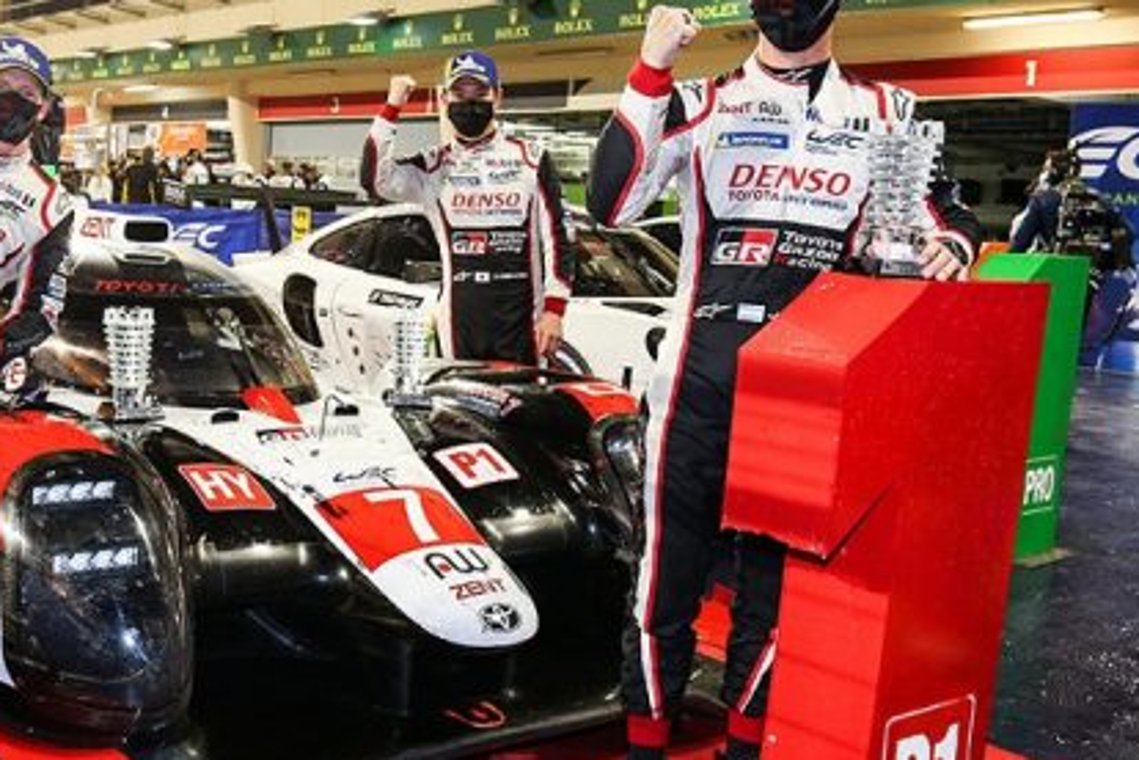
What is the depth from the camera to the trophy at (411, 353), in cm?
354.7
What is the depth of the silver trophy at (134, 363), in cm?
294.6
